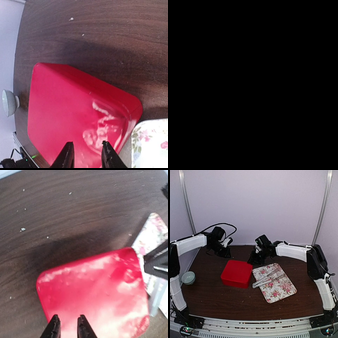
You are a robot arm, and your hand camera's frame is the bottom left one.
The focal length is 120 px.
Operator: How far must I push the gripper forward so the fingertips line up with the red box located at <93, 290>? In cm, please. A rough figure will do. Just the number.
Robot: 7
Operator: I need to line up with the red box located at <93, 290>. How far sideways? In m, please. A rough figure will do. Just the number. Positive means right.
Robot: +0.04
